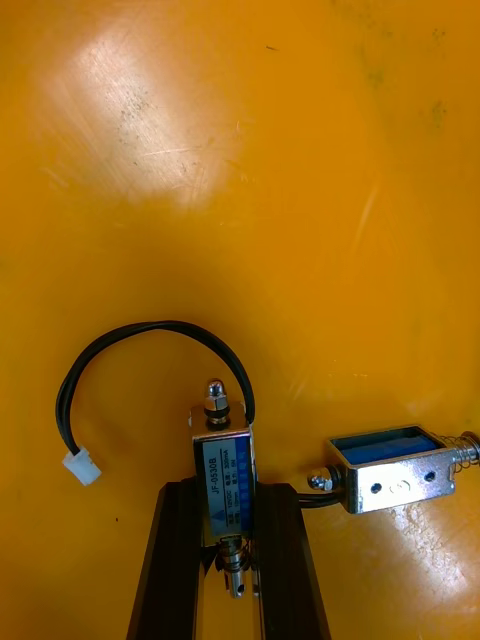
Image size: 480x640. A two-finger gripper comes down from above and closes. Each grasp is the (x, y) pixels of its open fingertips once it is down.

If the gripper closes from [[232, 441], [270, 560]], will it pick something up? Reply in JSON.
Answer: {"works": false, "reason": "misses"}

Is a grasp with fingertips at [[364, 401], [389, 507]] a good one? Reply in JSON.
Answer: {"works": true}

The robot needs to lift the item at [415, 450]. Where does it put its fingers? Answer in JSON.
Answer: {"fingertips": [[353, 398], [380, 517]]}

